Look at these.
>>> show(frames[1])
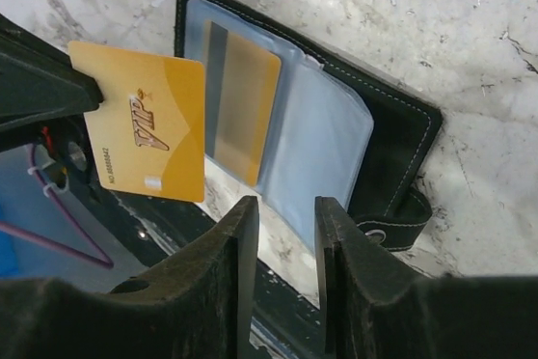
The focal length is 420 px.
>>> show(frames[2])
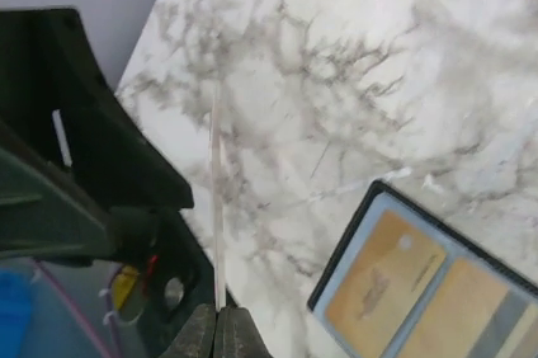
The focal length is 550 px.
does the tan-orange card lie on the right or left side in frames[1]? Left
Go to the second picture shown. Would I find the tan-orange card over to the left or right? Right
